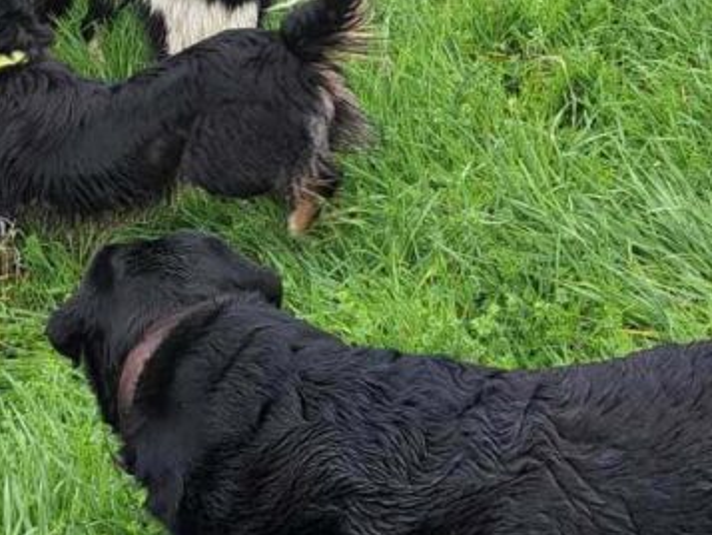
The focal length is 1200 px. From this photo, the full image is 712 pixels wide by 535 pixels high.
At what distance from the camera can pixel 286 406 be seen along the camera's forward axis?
1775 millimetres

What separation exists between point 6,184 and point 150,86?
45cm

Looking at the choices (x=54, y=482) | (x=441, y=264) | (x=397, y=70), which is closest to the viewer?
(x=54, y=482)

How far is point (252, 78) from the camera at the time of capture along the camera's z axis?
2.99 metres

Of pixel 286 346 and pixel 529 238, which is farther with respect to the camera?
pixel 529 238

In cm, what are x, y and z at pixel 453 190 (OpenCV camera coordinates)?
(23, -19, 293)

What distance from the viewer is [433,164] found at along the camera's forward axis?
307cm

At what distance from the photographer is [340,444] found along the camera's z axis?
1720 millimetres

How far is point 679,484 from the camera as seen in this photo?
1.56 m

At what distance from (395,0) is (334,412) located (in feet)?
7.21

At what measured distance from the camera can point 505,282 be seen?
271cm

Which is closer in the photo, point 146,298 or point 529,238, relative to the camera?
point 146,298

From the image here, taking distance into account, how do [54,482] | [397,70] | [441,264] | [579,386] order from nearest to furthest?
[579,386]
[54,482]
[441,264]
[397,70]

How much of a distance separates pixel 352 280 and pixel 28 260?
0.84 metres

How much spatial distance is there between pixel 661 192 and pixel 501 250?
16.0 inches

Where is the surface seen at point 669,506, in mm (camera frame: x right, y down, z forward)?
(382, 290, 1556)

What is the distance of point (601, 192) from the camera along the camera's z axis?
2.84m

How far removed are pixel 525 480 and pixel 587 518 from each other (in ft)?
0.30

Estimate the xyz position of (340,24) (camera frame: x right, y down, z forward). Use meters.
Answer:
(-0.04, -0.61, 2.97)

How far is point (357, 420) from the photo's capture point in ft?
5.72

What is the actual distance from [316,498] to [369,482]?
8 centimetres

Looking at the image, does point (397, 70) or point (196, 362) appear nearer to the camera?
point (196, 362)

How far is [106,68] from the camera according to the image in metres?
3.90
